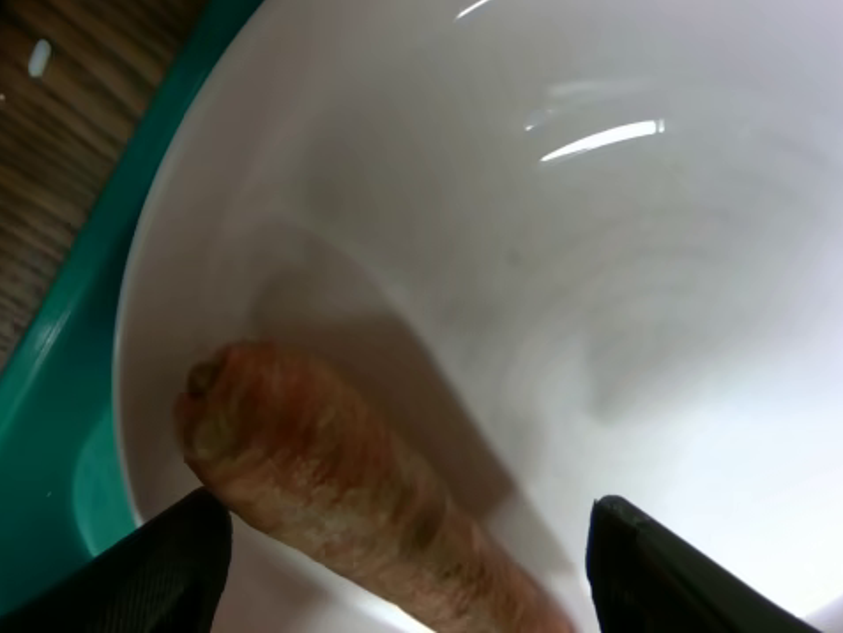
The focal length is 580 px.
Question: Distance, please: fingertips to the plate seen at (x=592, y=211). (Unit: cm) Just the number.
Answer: 6.0

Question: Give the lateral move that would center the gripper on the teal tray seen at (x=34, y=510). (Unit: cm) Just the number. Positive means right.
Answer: -6.9

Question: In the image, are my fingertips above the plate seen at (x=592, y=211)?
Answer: no

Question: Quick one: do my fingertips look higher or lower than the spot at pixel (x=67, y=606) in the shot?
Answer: higher

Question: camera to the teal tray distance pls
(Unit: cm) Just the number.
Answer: 10.6

